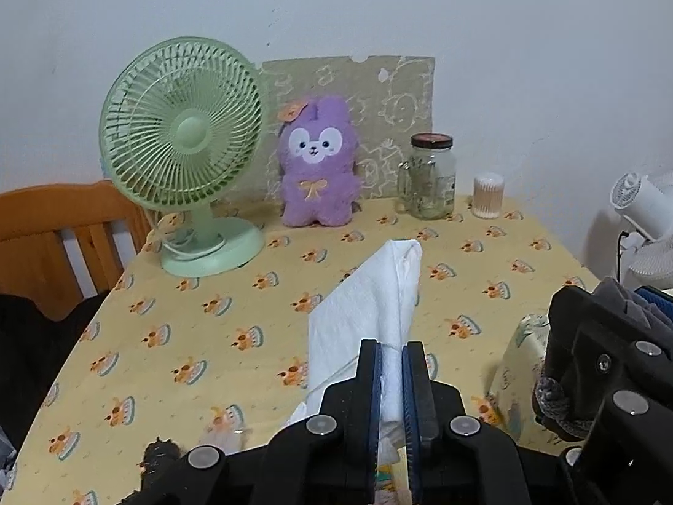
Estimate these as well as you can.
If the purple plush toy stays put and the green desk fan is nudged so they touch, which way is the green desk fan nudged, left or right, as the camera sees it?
right
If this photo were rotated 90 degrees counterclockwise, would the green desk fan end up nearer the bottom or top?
bottom
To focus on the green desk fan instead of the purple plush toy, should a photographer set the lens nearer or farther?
nearer
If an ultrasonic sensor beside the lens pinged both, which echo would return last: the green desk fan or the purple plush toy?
the purple plush toy
